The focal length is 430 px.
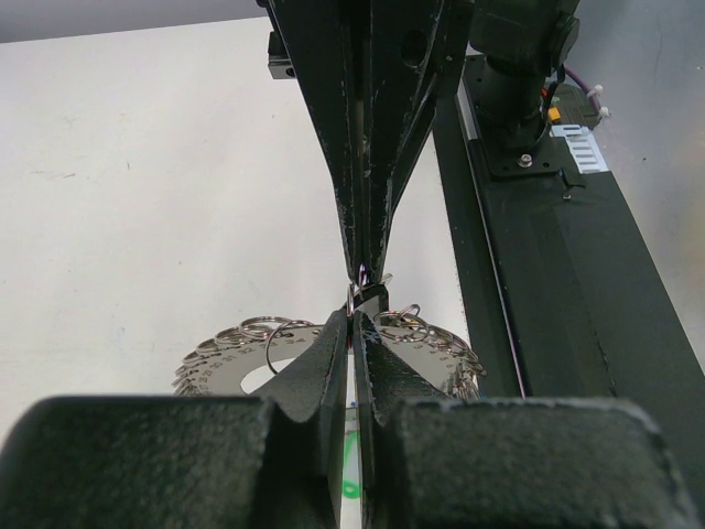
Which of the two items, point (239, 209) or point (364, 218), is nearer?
point (364, 218)

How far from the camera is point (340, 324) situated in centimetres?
12.9

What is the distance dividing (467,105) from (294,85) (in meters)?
0.213

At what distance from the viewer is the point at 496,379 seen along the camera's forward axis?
337 mm

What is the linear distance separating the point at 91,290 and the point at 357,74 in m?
0.380

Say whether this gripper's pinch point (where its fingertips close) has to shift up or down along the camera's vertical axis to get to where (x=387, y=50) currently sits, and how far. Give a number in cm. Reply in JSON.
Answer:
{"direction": "up", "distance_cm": 7.8}

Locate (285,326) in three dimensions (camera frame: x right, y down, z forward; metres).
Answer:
(-0.027, 0.022, 0.169)

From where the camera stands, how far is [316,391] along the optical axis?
0.081 metres

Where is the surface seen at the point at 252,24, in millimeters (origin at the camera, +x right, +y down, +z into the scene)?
(-146, -353, 613)

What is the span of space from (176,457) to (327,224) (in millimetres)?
396

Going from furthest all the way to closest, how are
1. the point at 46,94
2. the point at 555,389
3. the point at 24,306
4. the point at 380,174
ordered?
the point at 46,94 > the point at 24,306 > the point at 555,389 > the point at 380,174

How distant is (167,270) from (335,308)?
167 mm

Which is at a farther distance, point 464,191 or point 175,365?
point 464,191

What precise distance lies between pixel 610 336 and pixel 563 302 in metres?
0.043

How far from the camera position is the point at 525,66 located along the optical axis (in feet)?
1.249

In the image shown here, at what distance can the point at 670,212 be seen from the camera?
0.397 m

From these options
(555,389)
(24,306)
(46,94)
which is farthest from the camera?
(46,94)

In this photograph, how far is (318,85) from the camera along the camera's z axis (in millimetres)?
127

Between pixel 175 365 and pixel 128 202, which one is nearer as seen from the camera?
pixel 175 365

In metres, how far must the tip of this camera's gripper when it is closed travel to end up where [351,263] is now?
0.022

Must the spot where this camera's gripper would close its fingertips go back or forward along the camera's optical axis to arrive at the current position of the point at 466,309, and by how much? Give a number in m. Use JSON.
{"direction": "forward", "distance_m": 0.221}

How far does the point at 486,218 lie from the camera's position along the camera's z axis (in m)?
0.414

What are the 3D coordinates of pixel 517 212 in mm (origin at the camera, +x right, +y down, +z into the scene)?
(155, -56, 411)

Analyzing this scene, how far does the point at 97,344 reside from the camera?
0.374 meters

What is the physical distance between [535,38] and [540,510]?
0.414 metres

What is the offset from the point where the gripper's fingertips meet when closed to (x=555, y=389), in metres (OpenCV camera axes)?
(0.153, 0.072, 0.175)

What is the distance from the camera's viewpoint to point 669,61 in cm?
50.1
